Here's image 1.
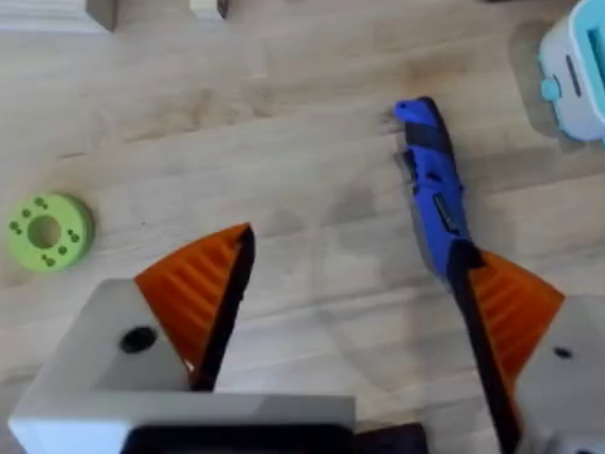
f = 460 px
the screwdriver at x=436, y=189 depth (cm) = 48
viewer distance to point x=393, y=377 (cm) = 53
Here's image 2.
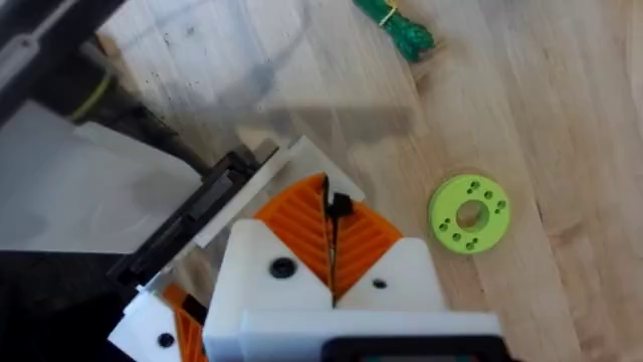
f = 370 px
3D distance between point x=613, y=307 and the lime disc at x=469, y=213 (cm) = 23
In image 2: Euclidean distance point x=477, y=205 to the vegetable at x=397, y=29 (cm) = 21
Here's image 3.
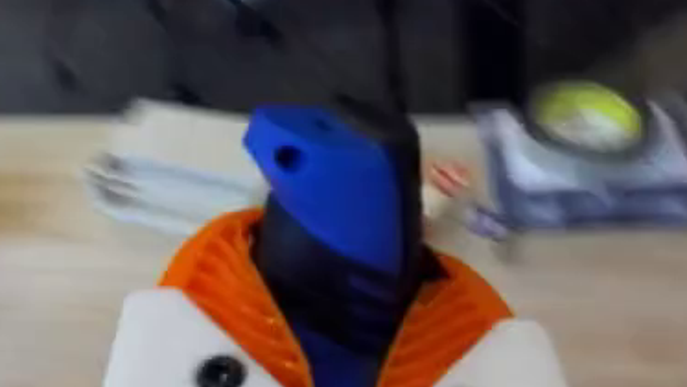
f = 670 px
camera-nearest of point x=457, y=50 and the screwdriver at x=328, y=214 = screwdriver at x=328, y=214
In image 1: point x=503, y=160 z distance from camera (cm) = 51
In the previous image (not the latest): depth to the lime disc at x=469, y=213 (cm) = 42
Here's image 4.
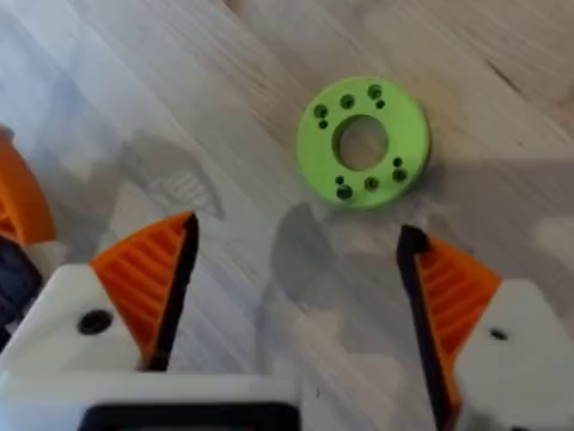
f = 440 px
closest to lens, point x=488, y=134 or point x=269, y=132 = point x=488, y=134
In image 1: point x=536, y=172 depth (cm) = 51
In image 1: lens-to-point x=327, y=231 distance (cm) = 53
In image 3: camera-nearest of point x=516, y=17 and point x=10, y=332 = point x=10, y=332
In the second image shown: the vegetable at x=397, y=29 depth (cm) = 37
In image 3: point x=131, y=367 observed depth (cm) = 11
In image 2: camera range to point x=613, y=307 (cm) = 45
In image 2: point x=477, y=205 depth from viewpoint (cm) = 42
